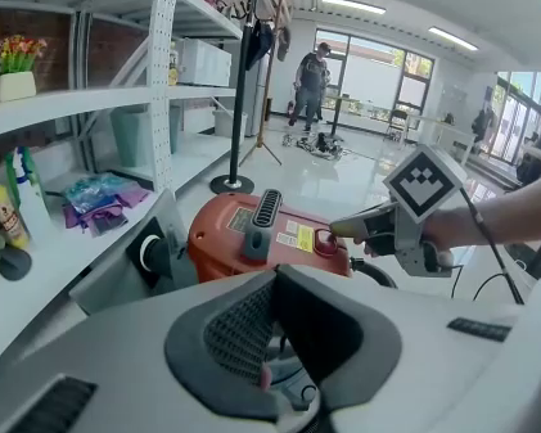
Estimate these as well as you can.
The estimated distance from the spot at (216, 40) to the power switch at (325, 243) is 1.719 metres.
distance from the spot at (387, 127) to the spot at (117, 302) is roughly 5.978 metres
In camera coordinates, the power switch at (325, 243) has a depth of 0.307 metres.
